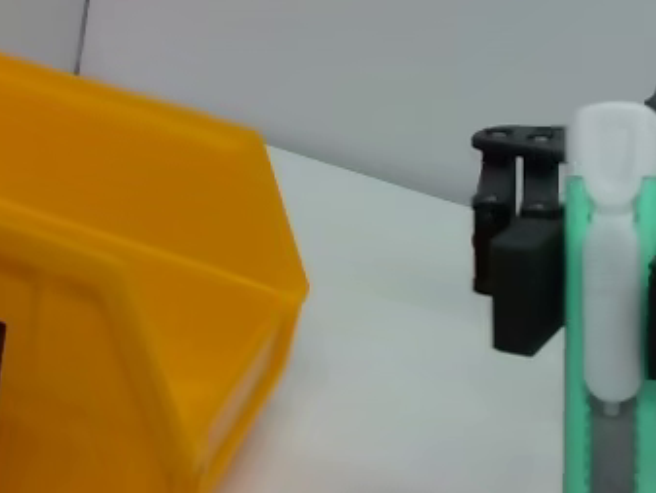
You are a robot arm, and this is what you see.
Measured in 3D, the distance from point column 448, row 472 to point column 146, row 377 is nineteen centimetres.
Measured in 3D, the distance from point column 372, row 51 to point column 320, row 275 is twenty centimetres.
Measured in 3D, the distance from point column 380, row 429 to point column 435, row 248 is twenty-one centimetres.
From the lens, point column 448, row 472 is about fifty-one centimetres away.
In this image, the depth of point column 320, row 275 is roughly sixty-five centimetres.
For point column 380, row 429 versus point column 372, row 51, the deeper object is point column 372, row 51.
